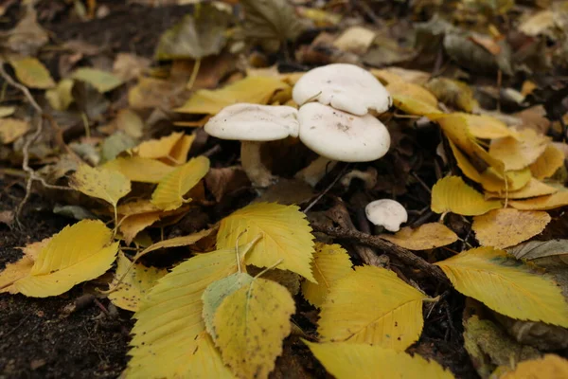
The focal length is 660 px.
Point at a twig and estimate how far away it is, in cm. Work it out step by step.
Pixel: (385, 248)
Opposite edges: (312, 223), (449, 281)
Size in pixels = √((449 − 312)² + (281 − 223)²) = 149 px
Real size ≈ 7.1 cm
Depth = focal length × real size / size in pixels = 660 × 7.1 / 149 = 31.4 cm
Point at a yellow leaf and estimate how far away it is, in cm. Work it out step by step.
Pixel: (178, 321)
Opposite edges: (153, 377), (213, 251)
Size in pixels = √((213 − 153)² + (377 − 251)²) = 140 px
Real size ≈ 5.7 cm
Depth = focal length × real size / size in pixels = 660 × 5.7 / 140 = 26.9 cm
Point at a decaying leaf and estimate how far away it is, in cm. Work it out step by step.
Pixel: (233, 95)
Opposite edges: (176, 109), (286, 83)
Size in pixels = √((286 − 176)² + (109 − 83)²) = 113 px
Real size ≈ 7.0 cm
Depth = focal length × real size / size in pixels = 660 × 7.0 / 113 = 40.9 cm
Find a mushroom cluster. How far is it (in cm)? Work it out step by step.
Pixel: (312, 122)
Opposite edges: (210, 134), (390, 105)
Size in pixels = √((390 − 210)² + (134 − 105)²) = 182 px
Real size ≈ 9.3 cm
Depth = focal length × real size / size in pixels = 660 × 9.3 / 182 = 33.7 cm
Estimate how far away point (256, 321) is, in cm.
25.8
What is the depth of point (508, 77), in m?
0.479
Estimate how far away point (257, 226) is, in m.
0.304
